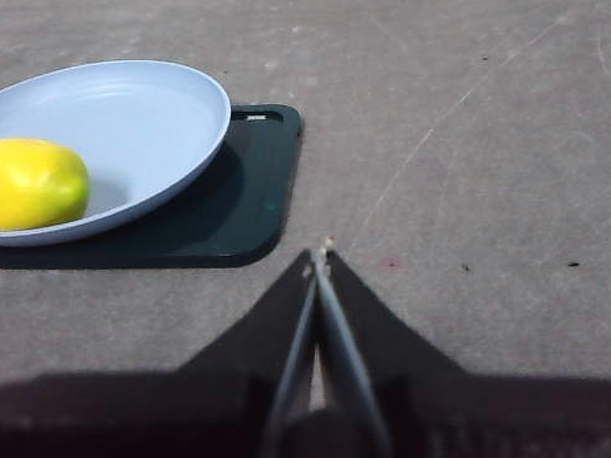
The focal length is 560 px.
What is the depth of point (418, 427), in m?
0.053
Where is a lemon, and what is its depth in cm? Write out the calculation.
Pixel: (13, 182)
Opposite edges: (21, 138), (21, 229)
Size in pixels = 229 - 138 = 91 px
Physical size: about 4.8 cm
Depth = focal length * physical size / size in pixels = 560 * 4.8 / 91 = 29.5 cm
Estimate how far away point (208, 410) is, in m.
0.054
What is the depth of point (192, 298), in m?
0.284
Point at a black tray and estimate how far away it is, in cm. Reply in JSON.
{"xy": [225, 222], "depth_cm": 31.9}
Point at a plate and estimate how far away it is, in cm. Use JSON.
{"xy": [147, 122], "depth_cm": 40.3}
